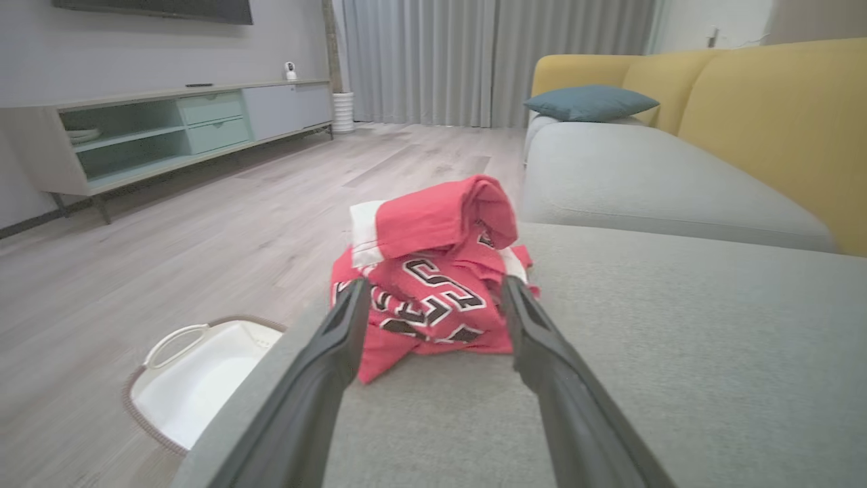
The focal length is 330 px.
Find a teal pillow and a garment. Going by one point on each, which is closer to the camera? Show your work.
Teal pillow: pixel (594, 102), depth ~ 155.9 cm
Garment: pixel (435, 231), depth ~ 24.9 cm
Depths: 24.9 < 155.9
Closer to the camera: garment
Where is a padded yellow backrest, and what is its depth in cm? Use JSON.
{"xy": [775, 116], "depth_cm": 82.7}
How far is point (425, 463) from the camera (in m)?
0.206
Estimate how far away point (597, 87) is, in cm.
170.7
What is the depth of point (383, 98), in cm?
383.5
